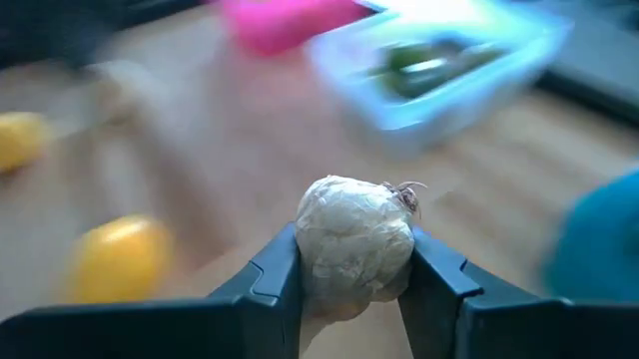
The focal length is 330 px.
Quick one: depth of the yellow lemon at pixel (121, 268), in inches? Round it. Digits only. 7
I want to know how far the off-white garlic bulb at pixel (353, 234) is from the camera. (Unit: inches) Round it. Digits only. 3
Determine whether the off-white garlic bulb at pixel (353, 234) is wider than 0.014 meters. Yes.
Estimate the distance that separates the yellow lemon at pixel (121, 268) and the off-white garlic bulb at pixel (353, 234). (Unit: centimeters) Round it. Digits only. 17
